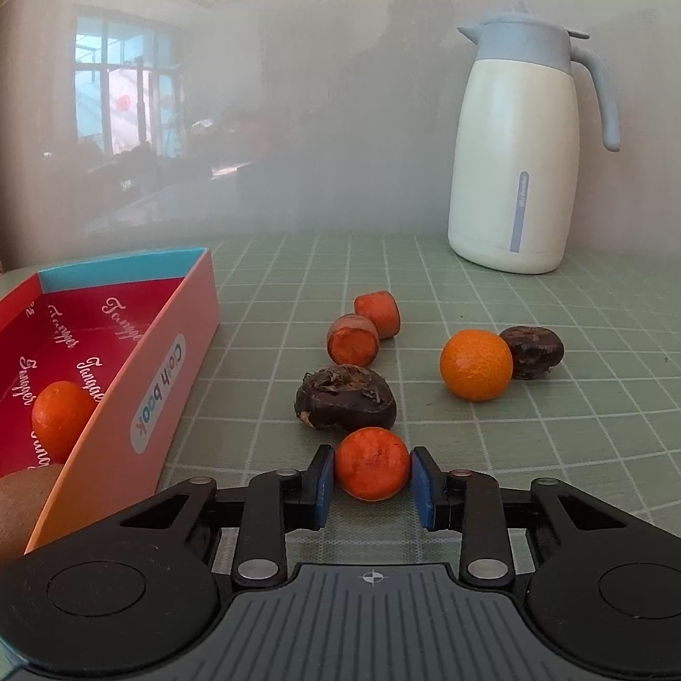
[request] the round bright orange tangerine @ (476, 362), width
(in cm) No need to be exact.
[reply] Approx. 4 cm.
[request] Is the dark brown wrinkled fruit @ (348, 398) nearer to the camera than the box, or the other way round?
[reply] The dark brown wrinkled fruit.
[request] what depth is the round bright orange tangerine @ (476, 362) at
(in cm) No need to be exact.
[reply] Approx. 19 cm.
[request] Estimate the real-world distance between the box @ (127, 327) and the dark brown wrinkled fruit @ (348, 398). (in cm) No need to be exact.
[reply] Approx. 21 cm.
